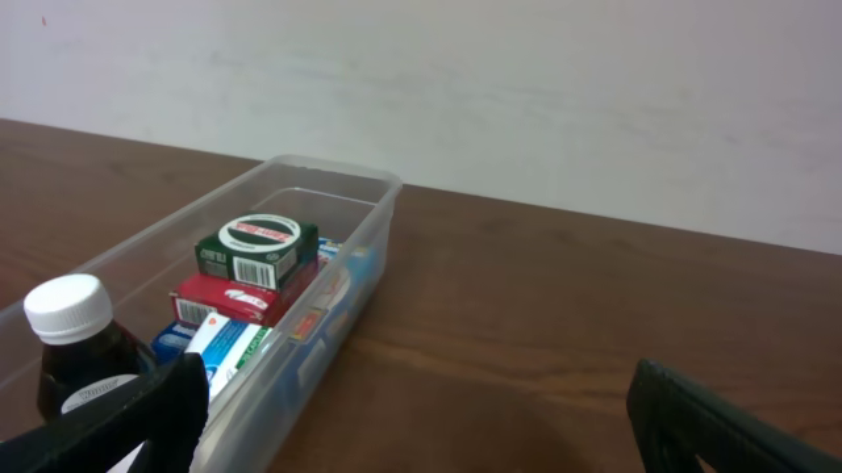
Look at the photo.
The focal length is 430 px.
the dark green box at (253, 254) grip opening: 7 centimetres
